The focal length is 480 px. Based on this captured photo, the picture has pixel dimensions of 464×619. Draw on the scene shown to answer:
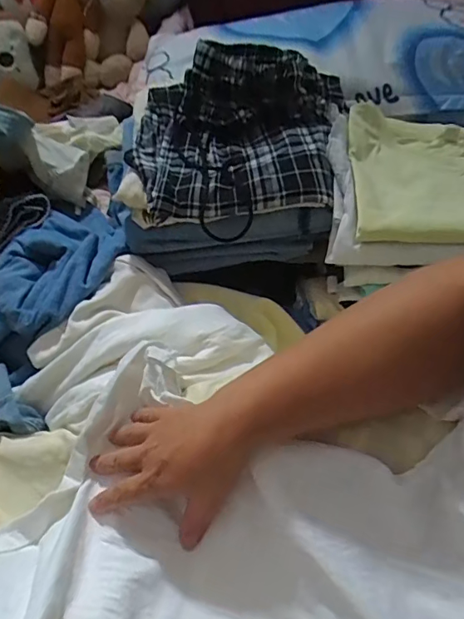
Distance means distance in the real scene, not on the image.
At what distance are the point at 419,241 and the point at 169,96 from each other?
0.353 m

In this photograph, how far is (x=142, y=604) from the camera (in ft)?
1.187

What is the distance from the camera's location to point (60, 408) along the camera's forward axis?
504mm

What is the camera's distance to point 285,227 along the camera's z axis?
22.39 inches

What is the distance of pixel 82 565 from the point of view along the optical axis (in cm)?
37.8

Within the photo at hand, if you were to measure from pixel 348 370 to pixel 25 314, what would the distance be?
372 millimetres

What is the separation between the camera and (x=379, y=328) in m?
0.325

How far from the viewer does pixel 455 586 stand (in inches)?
12.56

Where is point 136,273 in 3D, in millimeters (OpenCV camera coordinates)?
(-111, -42, 559)

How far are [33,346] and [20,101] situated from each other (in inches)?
30.88

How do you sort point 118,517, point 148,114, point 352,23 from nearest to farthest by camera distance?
point 118,517 < point 148,114 < point 352,23

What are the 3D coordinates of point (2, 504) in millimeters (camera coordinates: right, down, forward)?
(-214, 182, 449)

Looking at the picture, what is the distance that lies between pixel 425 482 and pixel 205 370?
0.232 metres

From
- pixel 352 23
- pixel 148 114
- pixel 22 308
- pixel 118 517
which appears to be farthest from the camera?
pixel 352 23

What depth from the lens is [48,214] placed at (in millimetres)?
652

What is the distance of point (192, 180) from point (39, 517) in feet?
1.226

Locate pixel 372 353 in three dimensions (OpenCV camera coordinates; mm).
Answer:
(95, 30, 326)

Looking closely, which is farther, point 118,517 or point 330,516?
point 118,517

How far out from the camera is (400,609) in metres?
0.315

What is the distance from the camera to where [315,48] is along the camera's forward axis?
2.694 feet

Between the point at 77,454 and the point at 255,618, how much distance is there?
0.670 ft

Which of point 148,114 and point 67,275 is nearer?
point 67,275
